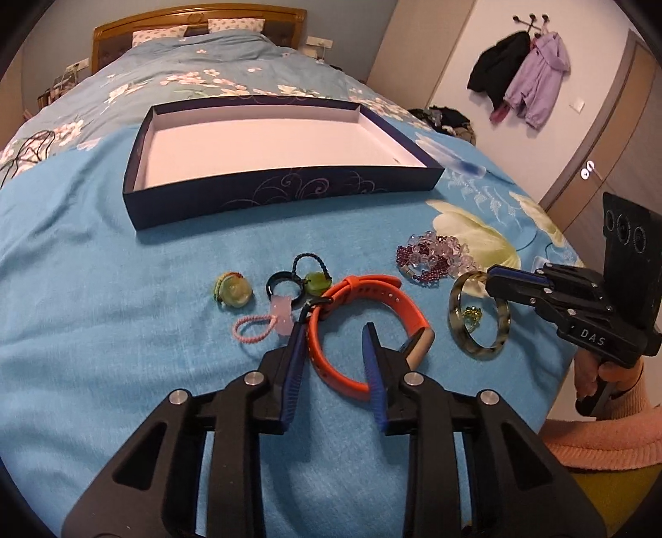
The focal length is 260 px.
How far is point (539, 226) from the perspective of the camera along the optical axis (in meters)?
0.337

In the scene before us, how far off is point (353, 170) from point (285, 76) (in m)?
0.988

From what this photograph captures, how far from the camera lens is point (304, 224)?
179mm

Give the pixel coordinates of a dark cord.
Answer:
(317, 282)

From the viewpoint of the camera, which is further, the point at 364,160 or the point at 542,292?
the point at 364,160

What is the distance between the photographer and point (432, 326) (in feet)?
0.507

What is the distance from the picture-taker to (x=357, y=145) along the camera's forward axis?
289 mm

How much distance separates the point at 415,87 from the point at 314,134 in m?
2.109

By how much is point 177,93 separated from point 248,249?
516 millimetres

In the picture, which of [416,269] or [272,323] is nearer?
[272,323]

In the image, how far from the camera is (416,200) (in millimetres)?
246

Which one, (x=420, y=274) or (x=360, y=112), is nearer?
(x=420, y=274)

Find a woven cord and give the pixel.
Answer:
(234, 292)

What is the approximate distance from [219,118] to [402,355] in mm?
312

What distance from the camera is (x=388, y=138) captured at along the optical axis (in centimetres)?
30.9

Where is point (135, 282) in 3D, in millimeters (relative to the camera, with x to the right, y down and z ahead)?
(-115, 9, 114)

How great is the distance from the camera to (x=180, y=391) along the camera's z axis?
0.204 feet

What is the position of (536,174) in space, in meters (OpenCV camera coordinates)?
(1.239, -0.569, 1.117)

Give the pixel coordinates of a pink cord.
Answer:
(269, 325)

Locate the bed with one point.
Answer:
(104, 257)

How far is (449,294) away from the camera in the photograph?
0.170 metres
